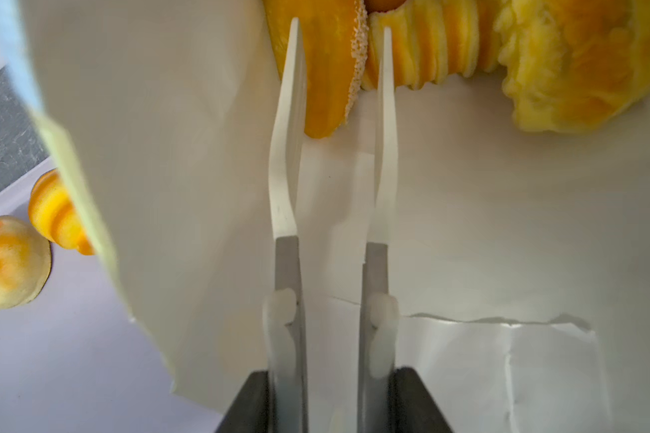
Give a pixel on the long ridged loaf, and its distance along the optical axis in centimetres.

(x=437, y=40), 20 centimetres

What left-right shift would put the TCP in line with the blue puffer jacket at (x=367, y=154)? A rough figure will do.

Not found.

